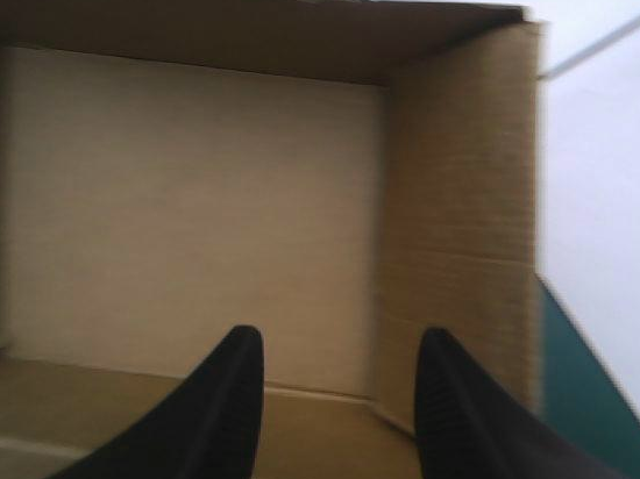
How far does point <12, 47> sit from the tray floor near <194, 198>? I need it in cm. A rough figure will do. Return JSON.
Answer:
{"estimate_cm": 14}
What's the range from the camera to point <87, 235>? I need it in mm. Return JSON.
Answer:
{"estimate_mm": 329}
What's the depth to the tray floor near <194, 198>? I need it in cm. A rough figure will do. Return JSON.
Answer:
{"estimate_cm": 33}
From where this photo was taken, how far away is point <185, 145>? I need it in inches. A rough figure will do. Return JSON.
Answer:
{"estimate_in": 13}
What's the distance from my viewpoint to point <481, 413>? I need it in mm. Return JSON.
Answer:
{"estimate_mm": 86}
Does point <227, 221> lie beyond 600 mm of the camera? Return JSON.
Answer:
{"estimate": false}
